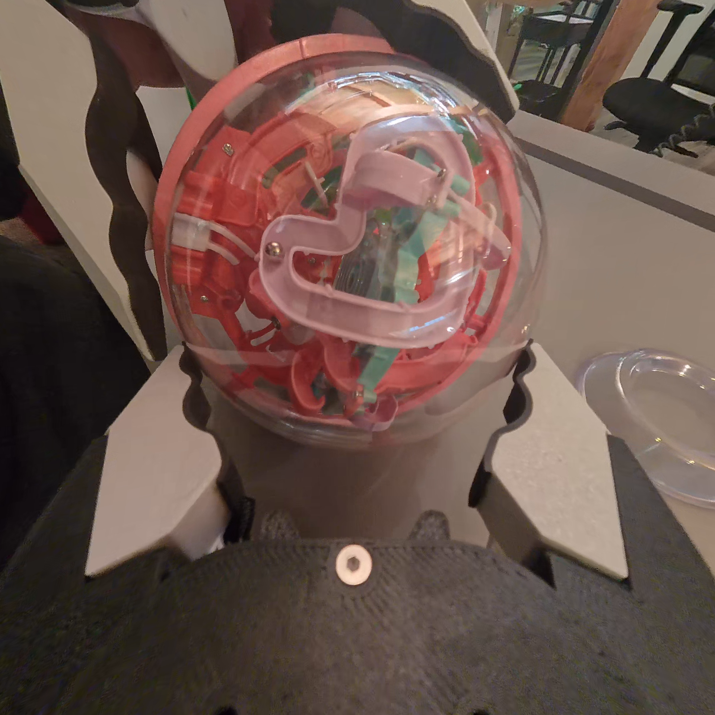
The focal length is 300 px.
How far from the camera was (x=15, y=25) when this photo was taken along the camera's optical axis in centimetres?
7.8

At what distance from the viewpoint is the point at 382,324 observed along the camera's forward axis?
0.08 m

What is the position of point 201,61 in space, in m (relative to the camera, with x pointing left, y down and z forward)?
(0.056, -0.107, 0.108)

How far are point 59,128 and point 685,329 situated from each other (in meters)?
0.40

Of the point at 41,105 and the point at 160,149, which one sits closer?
the point at 41,105

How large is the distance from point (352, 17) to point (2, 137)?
0.12 m

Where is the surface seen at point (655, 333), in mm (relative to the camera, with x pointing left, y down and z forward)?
(-247, -20, 249)

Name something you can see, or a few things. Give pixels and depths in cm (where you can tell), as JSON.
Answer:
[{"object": "small steel ball", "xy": [274, 249], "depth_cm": 8.5}, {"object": "clear plastic stand", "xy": [657, 421]}]

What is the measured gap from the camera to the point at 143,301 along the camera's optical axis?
98mm

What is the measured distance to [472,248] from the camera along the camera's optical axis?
0.09m

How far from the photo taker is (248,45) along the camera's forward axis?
0.407 feet

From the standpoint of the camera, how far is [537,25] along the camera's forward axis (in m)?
1.44

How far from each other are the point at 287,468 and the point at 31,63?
17.4 cm

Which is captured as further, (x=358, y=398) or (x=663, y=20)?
(x=663, y=20)

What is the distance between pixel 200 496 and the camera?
0.06 metres

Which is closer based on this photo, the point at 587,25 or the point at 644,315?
the point at 644,315

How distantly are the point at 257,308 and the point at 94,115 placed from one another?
2.77 inches

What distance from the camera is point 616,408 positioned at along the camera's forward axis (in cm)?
19.2
